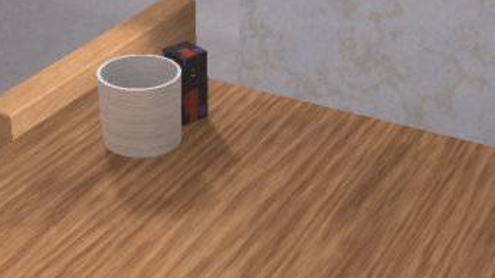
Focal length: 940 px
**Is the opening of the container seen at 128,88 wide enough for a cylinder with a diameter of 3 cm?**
Yep.

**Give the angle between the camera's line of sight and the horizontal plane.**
Approximately 29°.

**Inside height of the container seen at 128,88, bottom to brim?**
Approximately 5 cm.

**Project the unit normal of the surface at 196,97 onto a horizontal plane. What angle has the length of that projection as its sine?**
Approximately 90°.

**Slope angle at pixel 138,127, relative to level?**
Approximately 89°.

